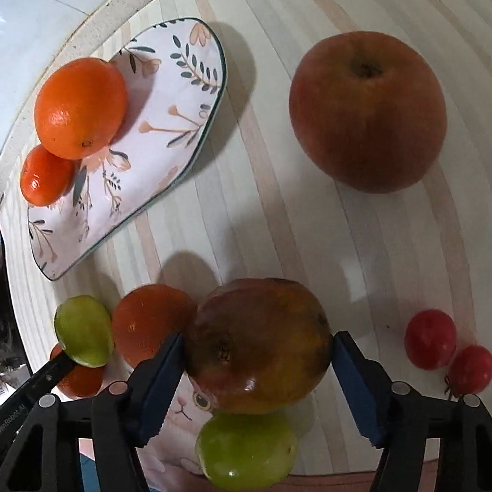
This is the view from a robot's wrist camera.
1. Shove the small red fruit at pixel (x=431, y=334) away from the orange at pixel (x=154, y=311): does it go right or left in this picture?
right
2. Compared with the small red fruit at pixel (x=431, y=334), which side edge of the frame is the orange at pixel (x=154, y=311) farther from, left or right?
right
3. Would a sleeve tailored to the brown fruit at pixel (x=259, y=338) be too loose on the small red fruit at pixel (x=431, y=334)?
yes
